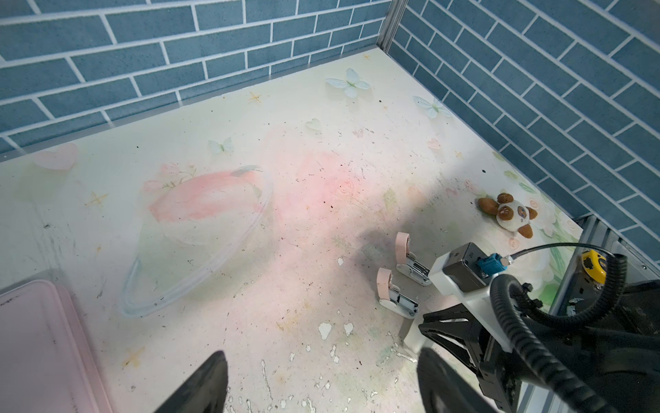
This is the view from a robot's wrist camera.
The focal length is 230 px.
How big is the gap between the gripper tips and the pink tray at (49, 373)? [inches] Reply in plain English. The pink tray at (49, 373) lies roughly 12.3 inches from the fingertips.
